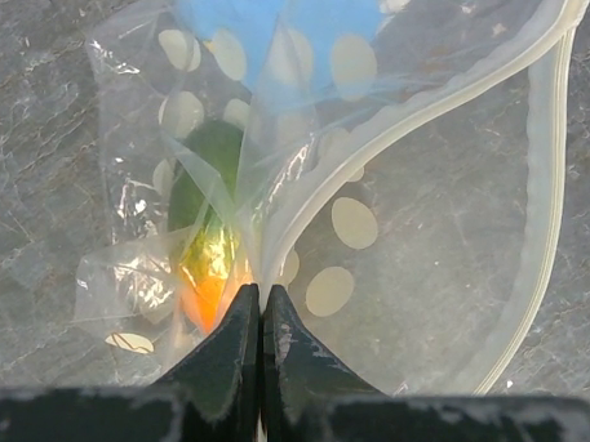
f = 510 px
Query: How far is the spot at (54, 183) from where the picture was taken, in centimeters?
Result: Approximately 31.5 cm.
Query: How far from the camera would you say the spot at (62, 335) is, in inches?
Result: Roughly 12.6 in from the viewpoint.
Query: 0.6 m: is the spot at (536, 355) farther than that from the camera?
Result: No
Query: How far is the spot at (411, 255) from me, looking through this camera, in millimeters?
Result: 333 mm or so.
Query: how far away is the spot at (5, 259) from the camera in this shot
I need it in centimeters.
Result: The spot at (5, 259) sits about 31.6 cm away.
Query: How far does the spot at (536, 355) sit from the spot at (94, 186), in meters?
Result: Somewhere around 0.312 m.
